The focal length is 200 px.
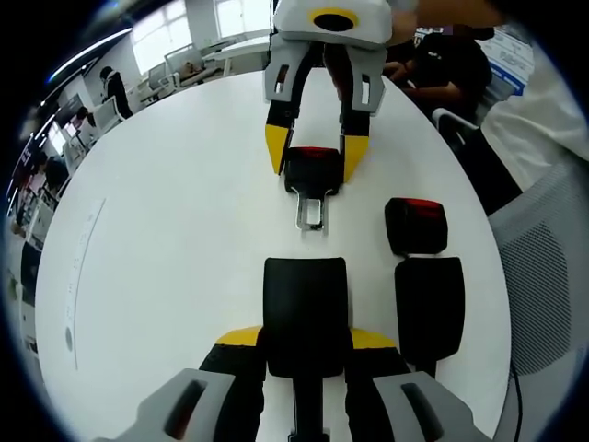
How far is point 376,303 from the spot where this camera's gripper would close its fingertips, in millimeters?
52

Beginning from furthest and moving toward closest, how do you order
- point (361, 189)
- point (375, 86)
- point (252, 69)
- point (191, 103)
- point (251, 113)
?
point (252, 69)
point (191, 103)
point (251, 113)
point (361, 189)
point (375, 86)

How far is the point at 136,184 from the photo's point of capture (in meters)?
0.192

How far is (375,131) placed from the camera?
21.8 centimetres

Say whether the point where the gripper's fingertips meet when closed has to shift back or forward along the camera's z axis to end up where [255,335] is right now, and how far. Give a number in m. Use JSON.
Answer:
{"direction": "back", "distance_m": 0.027}

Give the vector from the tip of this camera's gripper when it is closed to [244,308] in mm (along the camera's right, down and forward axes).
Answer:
(-43, -6, 11)

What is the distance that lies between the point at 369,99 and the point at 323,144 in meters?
0.082

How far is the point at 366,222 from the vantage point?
0.509 feet

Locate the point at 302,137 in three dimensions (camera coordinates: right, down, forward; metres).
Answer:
(0.002, -0.113, 0.208)

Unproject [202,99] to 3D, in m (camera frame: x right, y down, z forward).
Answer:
(-0.211, -0.288, 0.306)

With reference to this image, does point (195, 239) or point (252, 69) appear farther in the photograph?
point (252, 69)

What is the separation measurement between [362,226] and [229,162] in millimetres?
152

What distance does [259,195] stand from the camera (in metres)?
0.170

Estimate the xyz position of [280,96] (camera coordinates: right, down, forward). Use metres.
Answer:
(-0.017, -0.114, 0.132)

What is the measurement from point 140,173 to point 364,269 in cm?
31.2

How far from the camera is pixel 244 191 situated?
173mm

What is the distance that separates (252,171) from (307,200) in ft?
0.225

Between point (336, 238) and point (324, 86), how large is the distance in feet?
1.084

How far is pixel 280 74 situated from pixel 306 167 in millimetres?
88

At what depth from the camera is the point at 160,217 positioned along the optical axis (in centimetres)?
16.3

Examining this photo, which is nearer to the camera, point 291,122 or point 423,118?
point 291,122

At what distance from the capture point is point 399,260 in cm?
13.9

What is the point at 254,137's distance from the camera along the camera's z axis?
0.212 metres

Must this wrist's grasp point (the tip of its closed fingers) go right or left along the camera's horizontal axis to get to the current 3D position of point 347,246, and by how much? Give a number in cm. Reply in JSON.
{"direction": "right", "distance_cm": 3.2}

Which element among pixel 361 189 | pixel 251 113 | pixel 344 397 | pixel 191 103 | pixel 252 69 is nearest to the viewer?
pixel 344 397

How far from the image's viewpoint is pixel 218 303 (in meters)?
0.127

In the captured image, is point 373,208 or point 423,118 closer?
point 373,208
